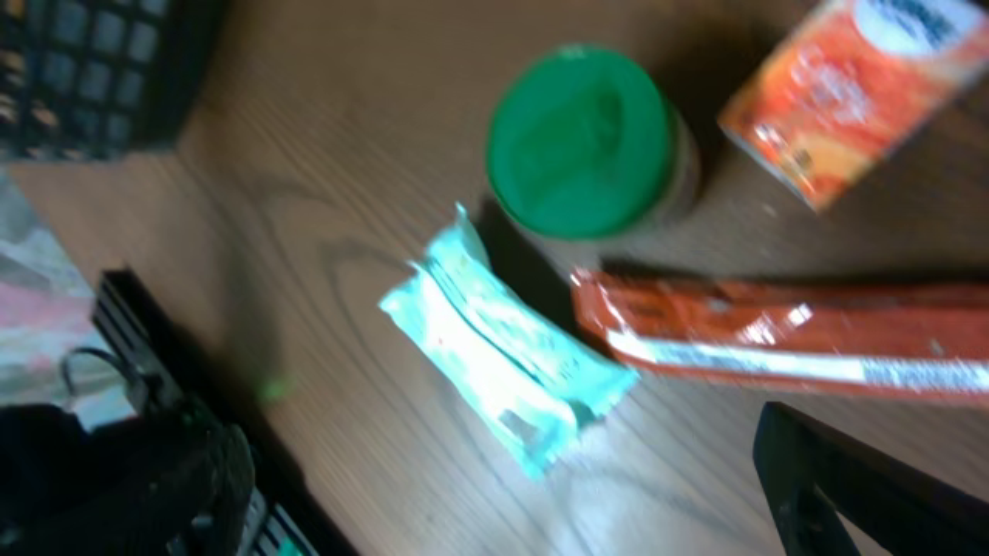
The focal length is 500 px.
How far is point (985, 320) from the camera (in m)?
0.16
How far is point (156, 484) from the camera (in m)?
0.07
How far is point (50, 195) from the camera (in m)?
0.57
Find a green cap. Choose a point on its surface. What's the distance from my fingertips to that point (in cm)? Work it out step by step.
Where the fingertips would meet: at (488, 460), depth: about 9.5 cm
Green cap: at (581, 138), depth: about 16.7 cm
Ahead = object depth - fingertip depth = 16.7 - 9.5 = 7.2 cm
Right of the fingertips: about 3.1 cm
Down from the fingertips: about -8.1 cm
Total distance = sqrt(ahead^2 + right^2 + down^2) = sqrt(7.2^2 + 3.1^2 + (-8.1)^2) = 11.3 cm
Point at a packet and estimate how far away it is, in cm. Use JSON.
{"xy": [533, 380], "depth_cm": 24.5}
